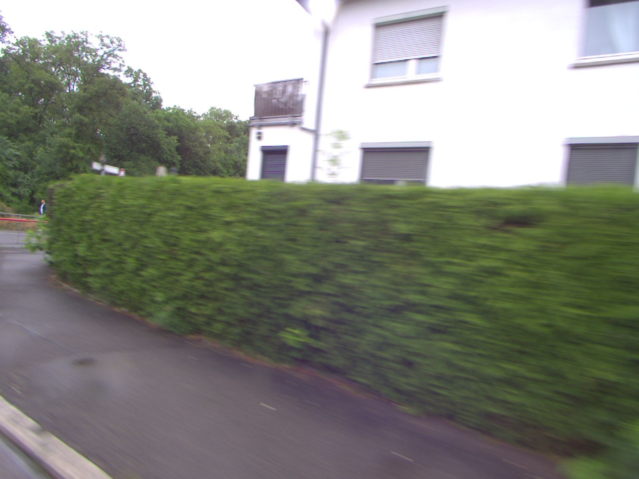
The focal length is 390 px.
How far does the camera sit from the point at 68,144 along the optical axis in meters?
29.1

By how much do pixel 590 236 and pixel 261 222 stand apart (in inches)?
117

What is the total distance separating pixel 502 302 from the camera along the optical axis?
2.89 metres

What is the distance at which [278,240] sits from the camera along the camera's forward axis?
407 cm

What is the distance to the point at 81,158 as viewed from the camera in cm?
3012

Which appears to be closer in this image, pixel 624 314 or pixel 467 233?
pixel 624 314

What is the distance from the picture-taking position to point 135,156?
116 ft

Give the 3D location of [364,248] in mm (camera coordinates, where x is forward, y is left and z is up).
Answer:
(3558, -408, -77)

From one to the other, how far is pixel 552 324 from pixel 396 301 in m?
1.20

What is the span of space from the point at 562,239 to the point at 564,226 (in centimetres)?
9

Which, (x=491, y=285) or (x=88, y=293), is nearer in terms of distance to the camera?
(x=491, y=285)

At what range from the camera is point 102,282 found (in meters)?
6.26

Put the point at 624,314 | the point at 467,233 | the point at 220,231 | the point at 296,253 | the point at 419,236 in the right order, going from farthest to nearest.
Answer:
the point at 220,231
the point at 296,253
the point at 419,236
the point at 467,233
the point at 624,314

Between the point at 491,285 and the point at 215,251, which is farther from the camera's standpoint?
the point at 215,251

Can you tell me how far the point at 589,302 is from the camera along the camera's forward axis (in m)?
2.61

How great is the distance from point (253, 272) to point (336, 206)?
1.19m

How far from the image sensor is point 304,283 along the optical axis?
3.89m

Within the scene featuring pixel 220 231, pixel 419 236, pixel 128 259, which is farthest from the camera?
pixel 128 259

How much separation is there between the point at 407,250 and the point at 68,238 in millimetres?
6073

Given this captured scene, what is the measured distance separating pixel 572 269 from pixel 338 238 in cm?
191

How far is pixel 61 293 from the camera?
6.71 meters

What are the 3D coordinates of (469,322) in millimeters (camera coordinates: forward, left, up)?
(3017, -1175, -622)

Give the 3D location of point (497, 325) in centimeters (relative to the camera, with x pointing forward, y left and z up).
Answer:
(290, -134, -63)
